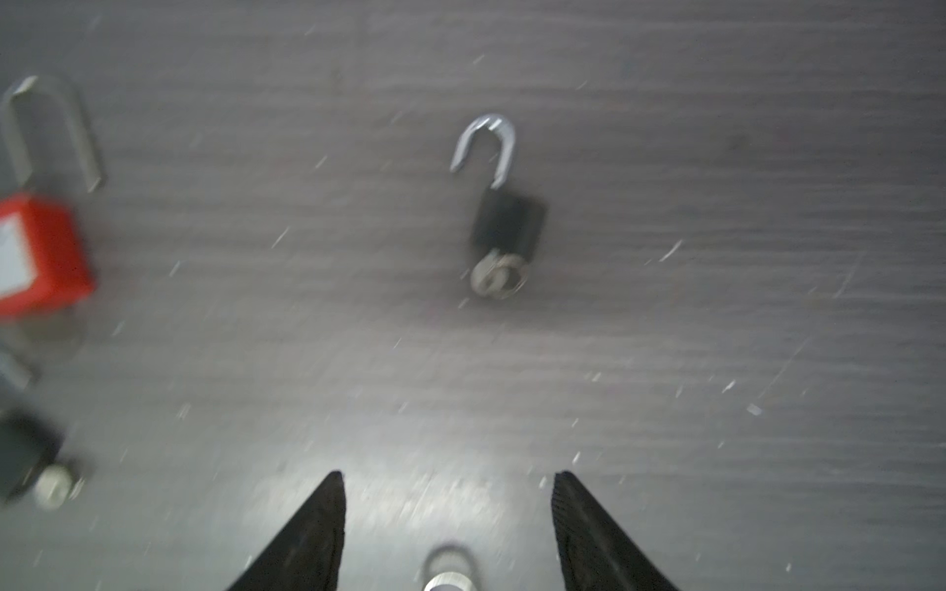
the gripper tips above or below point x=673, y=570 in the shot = Above.
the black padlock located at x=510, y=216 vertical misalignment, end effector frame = 48 mm up.
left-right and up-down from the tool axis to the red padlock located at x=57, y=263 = 190 mm left and 29 mm up.
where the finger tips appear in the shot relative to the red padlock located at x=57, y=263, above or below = Below.
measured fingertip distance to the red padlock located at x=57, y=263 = 212 mm.
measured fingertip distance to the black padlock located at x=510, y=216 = 113 mm.
